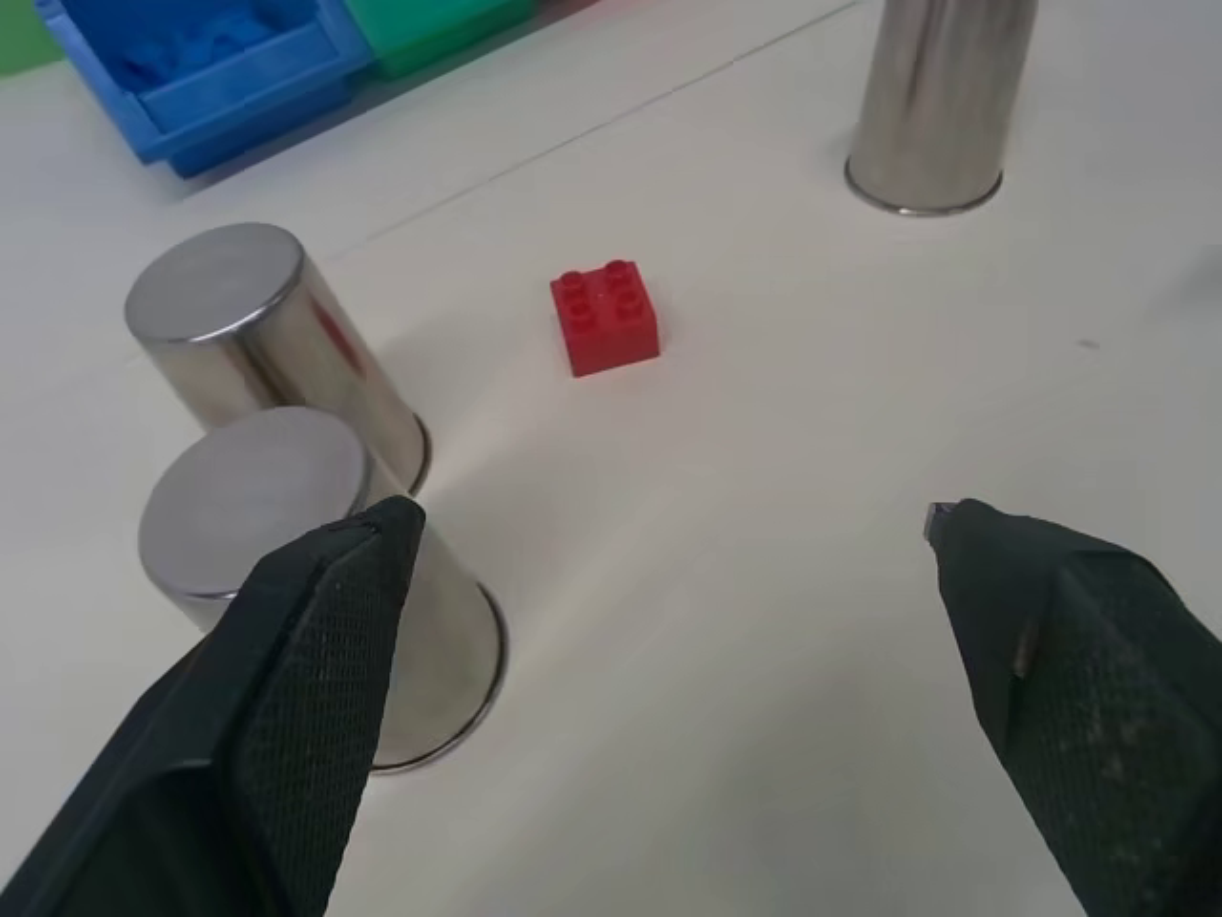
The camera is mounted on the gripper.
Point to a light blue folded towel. Light blue folded towel not found
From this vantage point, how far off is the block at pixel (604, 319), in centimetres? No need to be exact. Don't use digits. Twenty-four centimetres
